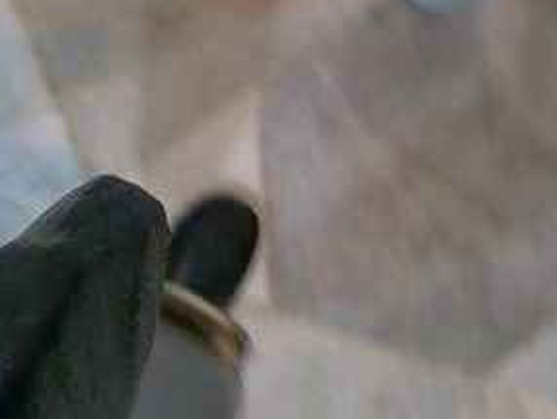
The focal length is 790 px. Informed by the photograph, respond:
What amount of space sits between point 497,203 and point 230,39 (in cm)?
26.3

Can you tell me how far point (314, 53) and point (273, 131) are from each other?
72 millimetres

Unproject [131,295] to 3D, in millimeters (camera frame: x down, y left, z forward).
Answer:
(9, 16, 91)

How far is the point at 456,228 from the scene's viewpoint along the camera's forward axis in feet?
2.190

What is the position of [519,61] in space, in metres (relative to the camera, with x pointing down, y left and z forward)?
(-0.126, -0.205, 0.659)

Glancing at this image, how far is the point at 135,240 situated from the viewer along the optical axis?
0.302 ft

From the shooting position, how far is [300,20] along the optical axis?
640 millimetres

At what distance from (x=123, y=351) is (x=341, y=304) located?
0.579 metres

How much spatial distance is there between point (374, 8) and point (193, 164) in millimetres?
195

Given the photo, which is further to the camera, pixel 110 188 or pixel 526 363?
pixel 526 363

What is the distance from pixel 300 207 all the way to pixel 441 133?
0.133 metres

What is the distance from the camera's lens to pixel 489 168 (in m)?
0.666

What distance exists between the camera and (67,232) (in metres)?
0.085

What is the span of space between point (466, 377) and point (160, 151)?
31.9 cm

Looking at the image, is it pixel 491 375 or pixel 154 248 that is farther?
pixel 491 375

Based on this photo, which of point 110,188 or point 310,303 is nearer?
point 110,188

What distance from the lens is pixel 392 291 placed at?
665 mm

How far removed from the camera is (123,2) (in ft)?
2.064

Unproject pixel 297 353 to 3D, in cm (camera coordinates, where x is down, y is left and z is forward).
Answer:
(11.7, -1.7, 65.9)

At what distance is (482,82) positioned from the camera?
2.159 feet

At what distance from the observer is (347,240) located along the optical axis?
0.658 metres
